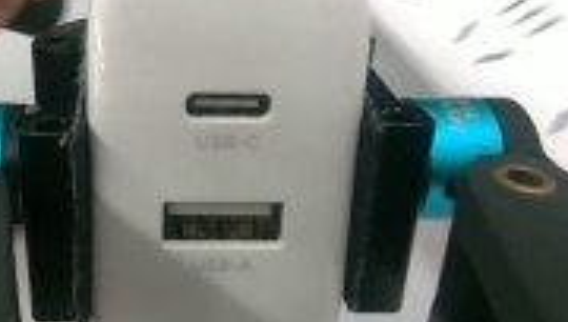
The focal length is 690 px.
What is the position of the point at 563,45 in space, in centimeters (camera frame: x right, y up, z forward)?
(6.8, 2.9, 18.6)

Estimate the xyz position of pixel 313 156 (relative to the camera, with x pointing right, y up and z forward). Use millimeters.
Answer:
(3, 1, 71)

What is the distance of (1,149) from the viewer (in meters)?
0.068

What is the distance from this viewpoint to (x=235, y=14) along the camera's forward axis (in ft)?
0.213

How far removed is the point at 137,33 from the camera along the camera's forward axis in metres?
0.062

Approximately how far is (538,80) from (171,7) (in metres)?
0.139

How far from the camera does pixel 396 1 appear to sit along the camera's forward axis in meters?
0.224

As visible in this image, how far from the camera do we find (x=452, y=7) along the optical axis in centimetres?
21.1

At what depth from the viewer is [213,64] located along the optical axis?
2.55 inches

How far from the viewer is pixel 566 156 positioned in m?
0.166

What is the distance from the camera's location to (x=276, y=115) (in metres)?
0.068

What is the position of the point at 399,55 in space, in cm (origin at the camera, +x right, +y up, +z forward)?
(3.3, 3.2, 21.6)

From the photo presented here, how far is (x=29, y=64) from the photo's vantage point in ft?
1.231
